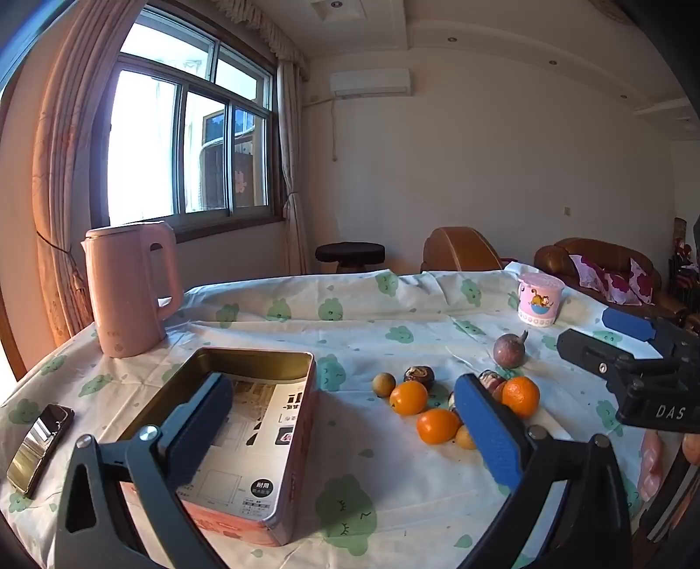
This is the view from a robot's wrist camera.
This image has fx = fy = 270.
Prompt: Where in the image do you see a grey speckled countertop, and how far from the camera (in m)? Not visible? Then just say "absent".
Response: absent

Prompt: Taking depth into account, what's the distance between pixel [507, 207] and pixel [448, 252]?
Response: ~1.36 m

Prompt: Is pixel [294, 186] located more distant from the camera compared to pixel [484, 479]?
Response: Yes

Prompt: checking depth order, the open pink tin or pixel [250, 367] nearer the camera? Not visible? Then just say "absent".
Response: Pretty sure it's the open pink tin.

